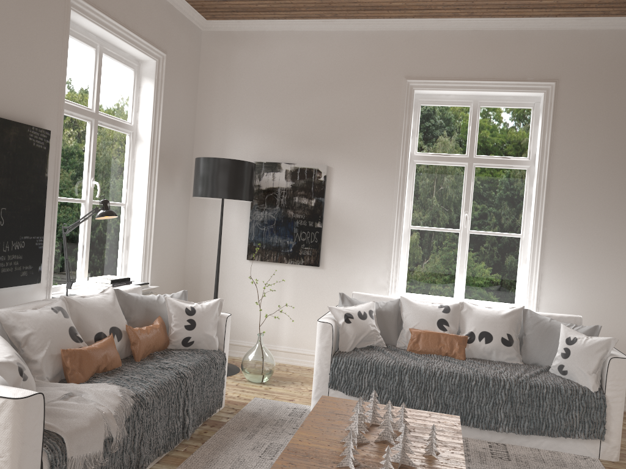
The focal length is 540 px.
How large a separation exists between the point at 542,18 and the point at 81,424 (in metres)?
4.33

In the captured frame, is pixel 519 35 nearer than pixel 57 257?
No

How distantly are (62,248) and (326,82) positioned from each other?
2.60 metres

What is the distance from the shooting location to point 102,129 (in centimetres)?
409

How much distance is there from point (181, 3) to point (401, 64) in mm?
1948

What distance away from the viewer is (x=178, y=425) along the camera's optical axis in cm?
291

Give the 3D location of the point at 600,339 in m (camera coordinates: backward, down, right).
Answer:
(-3.37, 0.65, 1.79)

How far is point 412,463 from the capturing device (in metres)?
2.30

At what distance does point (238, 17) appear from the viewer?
192 inches

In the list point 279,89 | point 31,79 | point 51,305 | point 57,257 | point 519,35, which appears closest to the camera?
point 51,305

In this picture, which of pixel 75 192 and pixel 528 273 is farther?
pixel 528 273

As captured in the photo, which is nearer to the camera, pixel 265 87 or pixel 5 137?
pixel 5 137

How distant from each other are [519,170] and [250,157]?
93.7 inches

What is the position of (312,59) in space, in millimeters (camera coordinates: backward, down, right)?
(-4869, -1573, -8)

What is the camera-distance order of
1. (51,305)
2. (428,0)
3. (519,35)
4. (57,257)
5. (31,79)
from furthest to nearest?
(519,35)
(428,0)
(57,257)
(31,79)
(51,305)

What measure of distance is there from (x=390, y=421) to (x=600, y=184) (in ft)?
9.59

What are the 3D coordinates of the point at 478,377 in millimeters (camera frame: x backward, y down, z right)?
(-3452, 913, 1053)

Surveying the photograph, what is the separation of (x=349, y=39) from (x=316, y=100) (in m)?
0.60

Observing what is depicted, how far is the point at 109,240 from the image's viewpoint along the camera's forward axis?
429 centimetres

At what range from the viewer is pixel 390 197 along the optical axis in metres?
4.72

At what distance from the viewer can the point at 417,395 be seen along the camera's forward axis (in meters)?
3.50

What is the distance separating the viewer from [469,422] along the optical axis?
3.42 metres

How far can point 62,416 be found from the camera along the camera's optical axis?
2.18 meters
